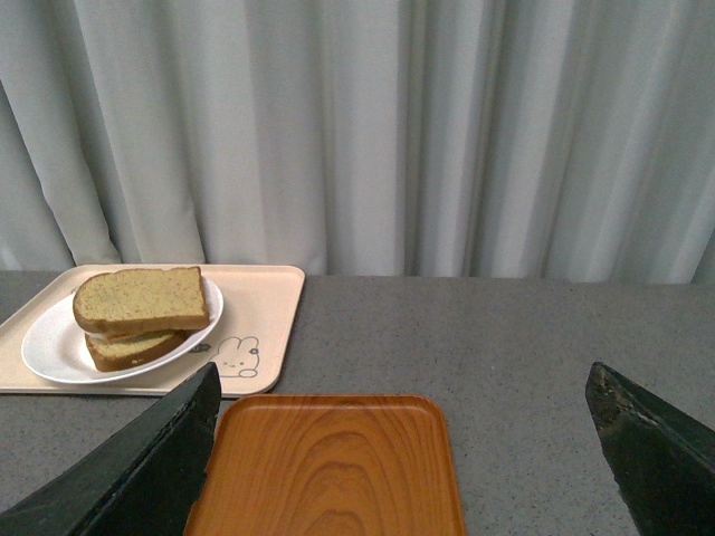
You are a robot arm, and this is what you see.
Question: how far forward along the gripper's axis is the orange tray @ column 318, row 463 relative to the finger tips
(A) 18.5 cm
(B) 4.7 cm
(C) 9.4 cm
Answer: A

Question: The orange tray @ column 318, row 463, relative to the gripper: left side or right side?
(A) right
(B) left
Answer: B

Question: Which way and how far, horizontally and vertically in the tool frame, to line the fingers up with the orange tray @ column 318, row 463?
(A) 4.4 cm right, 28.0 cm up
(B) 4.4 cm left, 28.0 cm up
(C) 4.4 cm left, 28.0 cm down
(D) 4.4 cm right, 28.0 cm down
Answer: C

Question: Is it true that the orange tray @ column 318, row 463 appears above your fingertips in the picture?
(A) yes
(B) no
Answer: B

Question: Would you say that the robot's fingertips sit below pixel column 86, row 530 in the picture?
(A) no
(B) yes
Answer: A

